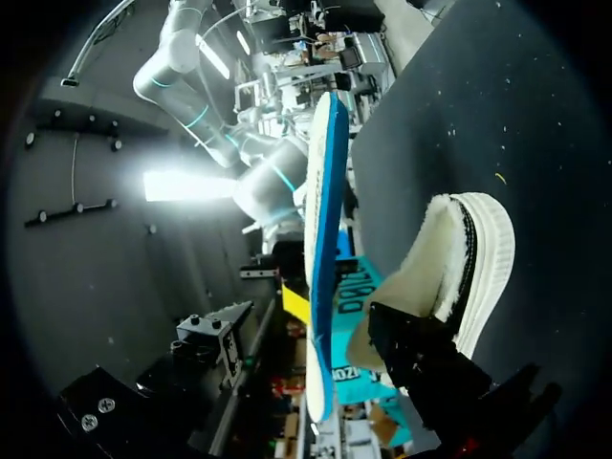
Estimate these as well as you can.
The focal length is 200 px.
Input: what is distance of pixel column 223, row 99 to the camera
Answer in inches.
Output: About 161.6 in
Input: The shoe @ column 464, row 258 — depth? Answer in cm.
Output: About 10.2 cm
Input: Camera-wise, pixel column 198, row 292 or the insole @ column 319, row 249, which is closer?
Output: The insole @ column 319, row 249
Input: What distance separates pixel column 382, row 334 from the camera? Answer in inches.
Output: About 3.4 in
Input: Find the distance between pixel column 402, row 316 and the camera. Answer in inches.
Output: About 3.3 in
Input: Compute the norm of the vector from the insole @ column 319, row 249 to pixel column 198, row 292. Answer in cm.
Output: About 355.6 cm
